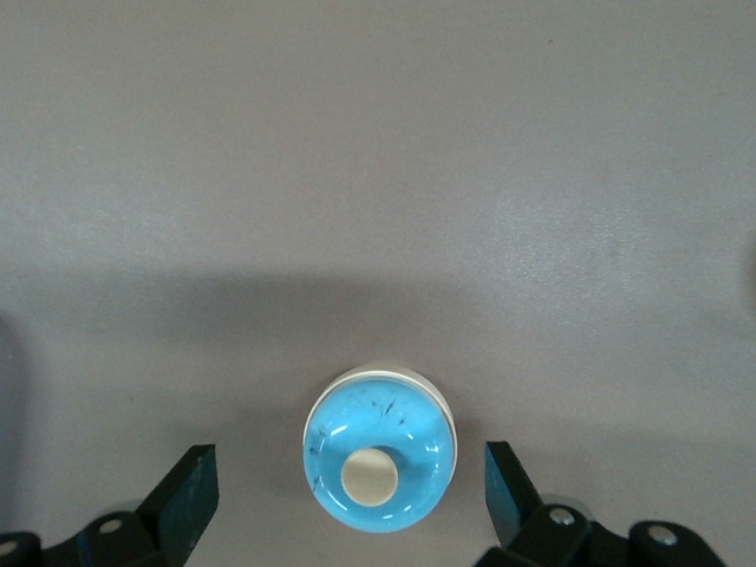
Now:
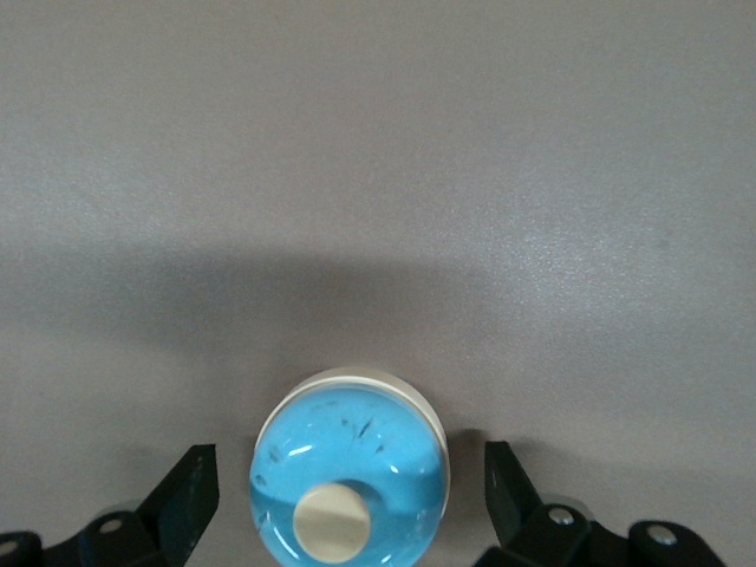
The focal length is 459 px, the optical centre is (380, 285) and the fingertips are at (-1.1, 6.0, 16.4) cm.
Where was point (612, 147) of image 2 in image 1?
[569, 178]
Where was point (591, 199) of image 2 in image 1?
[554, 221]
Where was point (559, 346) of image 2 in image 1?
[537, 338]
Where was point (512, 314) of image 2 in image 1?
[498, 315]
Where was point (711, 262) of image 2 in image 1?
[652, 266]
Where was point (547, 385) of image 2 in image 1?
[530, 369]
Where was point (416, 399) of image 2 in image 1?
[427, 386]
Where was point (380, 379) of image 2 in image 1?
[399, 372]
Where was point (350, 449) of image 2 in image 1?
[379, 424]
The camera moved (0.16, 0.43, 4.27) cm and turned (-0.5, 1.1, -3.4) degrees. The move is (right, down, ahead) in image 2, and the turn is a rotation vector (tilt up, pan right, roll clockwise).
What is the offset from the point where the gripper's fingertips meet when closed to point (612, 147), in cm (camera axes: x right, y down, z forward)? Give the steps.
Match in image 1: (569, 178)
Lens distortion: small
With the camera's turn undone = (569, 178) rotated by (0.5, -1.1, 3.4) degrees = (565, 186)
Shift in x = 565 - 612 = -47 px
Pixels from centre = 565 - 380 = 185 px
Depth = (focal length * move right - pixels from centre * move ahead) / shift = (459 * 0.16 - 185 * 4.27) / (-47) = (73.44 - 789.95) / (-47) = -716.51 / (-47) = 15.2 cm
Right of the camera = (x - centre x) * depth / focal length = (612 - 380) * 15.2 / 459 = 7.7 cm
Down from the camera = (y - centre y) * depth / focal length = (147 - 285) * 15.2 / 459 = -4.6 cm
From the fingertips = (right, down, depth) - fingertips = (7.7, -4.6, 15.2) - (-1.1, 6.0, 16.4) = (8.8, -10.6, -1.2) cm
Between the fingers? no
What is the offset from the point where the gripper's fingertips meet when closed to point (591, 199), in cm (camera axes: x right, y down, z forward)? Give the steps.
Match in image 1: (554, 221)
Lens distortion: small
With the camera's turn undone = (554, 221) rotated by (0.5, -1.1, 3.4) degrees = (548, 228)
Shift in x = 548 - 591 = -43 px
Pixels from centre = 548 - 380 = 168 px
Depth = (focal length * move right - pixels from centre * move ahead) / shift = (459 * 0.16 - 168 * 4.27) / (-43) = (73.44 - 717.36) / (-43) = -643.92 / (-43) = 15.0 cm
Right of the camera = (x - centre x) * depth / focal length = (591 - 380) * 15.0 / 459 = 6.9 cm
Down from the camera = (y - centre y) * depth / focal length = (199 - 285) * 15.0 / 459 = -2.8 cm
From the fingertips = (right, down, depth) - fingertips = (6.9, -2.8, 15.0) - (-1.1, 6.0, 16.4) = (8.0, -8.8, -1.4) cm
Between the fingers? no
